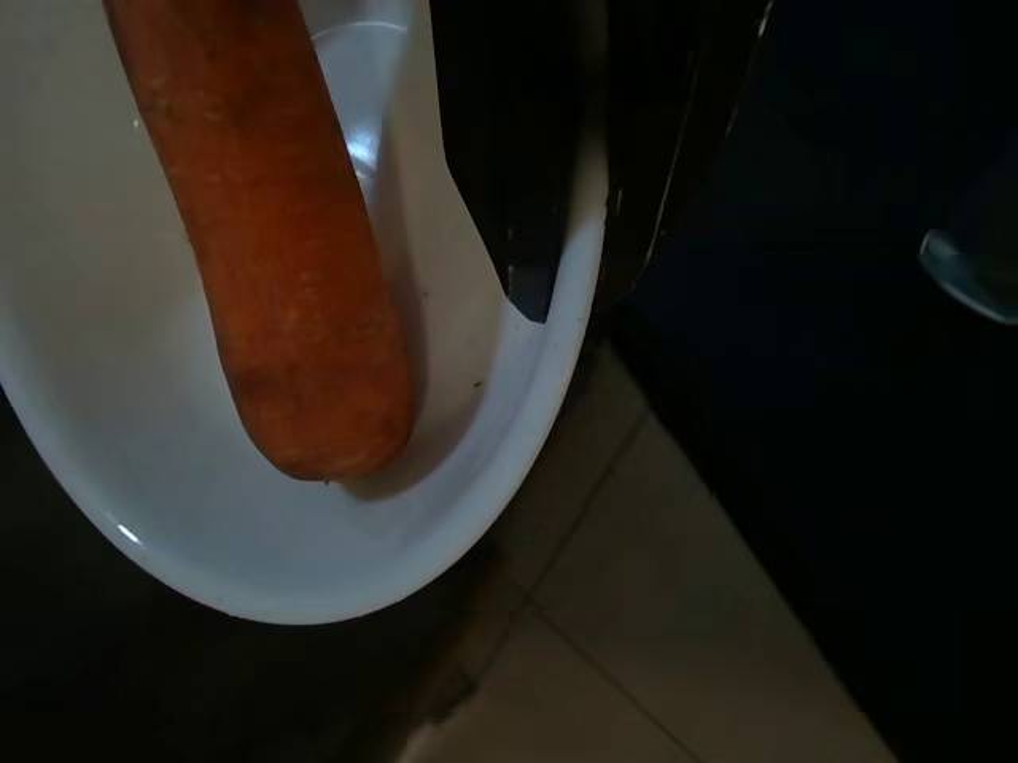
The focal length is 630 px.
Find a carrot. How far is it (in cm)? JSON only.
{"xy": [225, 75], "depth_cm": 9.8}
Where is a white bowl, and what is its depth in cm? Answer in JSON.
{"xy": [112, 377], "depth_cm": 14.1}
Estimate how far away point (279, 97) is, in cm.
10.4
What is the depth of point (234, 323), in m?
0.108
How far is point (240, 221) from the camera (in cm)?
10.8
